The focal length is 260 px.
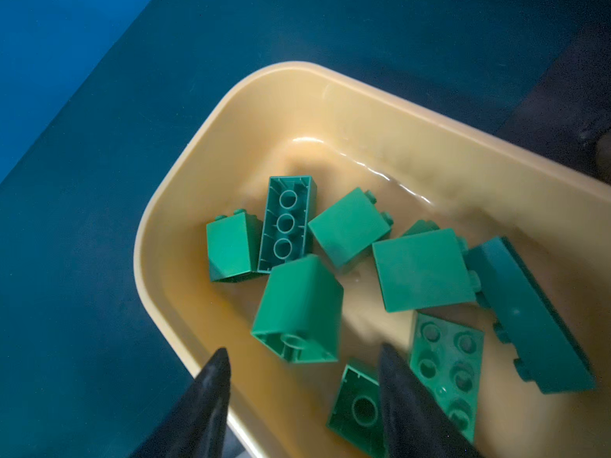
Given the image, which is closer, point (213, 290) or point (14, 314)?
point (213, 290)

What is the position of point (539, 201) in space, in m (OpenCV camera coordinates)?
(0.105, -0.012, 0.120)

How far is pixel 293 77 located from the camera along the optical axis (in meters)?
0.16

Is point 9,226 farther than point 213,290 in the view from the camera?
Yes

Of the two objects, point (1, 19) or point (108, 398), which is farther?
point (1, 19)

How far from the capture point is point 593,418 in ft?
0.41

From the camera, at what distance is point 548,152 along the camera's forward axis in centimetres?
16.4

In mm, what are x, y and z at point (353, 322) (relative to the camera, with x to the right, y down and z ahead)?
(31, 55, 174)

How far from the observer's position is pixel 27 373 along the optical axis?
0.25 meters

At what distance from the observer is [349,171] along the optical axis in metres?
0.19

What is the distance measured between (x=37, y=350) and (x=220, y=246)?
233mm

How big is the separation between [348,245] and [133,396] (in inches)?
8.07

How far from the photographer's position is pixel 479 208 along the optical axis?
154mm

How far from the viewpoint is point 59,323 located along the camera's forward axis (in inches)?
9.88

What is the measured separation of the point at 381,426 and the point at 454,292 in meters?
0.07

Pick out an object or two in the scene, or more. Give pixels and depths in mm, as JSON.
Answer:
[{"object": "yellow tub", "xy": [148, 246], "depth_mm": 158}]

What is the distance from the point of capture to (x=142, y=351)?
218mm

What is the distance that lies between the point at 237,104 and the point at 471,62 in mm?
174
